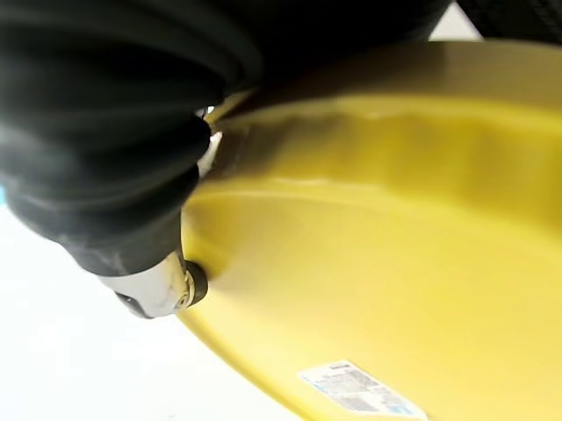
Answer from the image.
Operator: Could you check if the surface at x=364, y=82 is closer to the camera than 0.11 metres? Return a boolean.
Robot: true
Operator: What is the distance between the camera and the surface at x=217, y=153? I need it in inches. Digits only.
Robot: 3.4
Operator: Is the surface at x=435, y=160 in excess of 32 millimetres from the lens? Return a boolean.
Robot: true
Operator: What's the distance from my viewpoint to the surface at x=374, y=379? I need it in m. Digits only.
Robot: 0.129
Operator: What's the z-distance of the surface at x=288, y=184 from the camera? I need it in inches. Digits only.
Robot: 2.5
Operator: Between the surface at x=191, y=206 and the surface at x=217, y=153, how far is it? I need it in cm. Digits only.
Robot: 2.9
